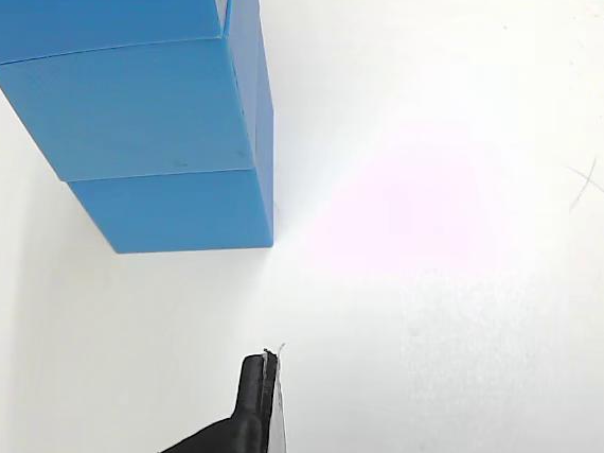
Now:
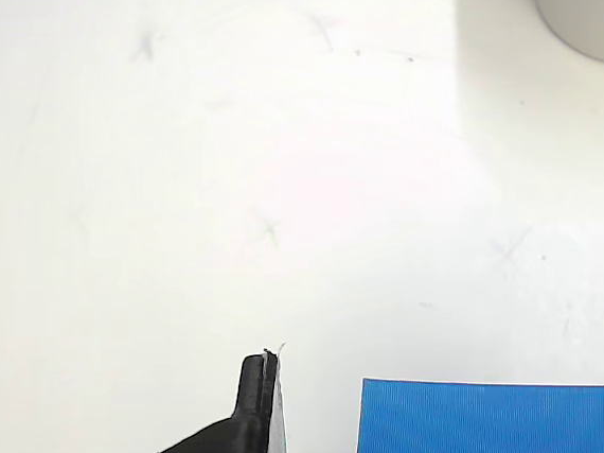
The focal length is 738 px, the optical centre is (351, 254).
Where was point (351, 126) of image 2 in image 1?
out of view
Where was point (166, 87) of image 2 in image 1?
out of view
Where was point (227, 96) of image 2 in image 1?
out of view
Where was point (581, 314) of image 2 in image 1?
out of view
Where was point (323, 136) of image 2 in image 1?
out of view
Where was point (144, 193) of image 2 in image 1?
out of view
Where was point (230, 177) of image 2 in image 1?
out of view
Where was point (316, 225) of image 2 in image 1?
out of view
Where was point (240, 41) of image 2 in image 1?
out of view
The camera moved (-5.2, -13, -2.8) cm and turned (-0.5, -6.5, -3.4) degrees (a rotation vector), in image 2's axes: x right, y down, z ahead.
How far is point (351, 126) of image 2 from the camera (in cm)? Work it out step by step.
In image 1: out of view, so can't triangulate
Depth ≈ 32.7 cm
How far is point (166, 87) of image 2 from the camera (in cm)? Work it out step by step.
In image 1: out of view, so can't triangulate
Depth ≈ 34.3 cm
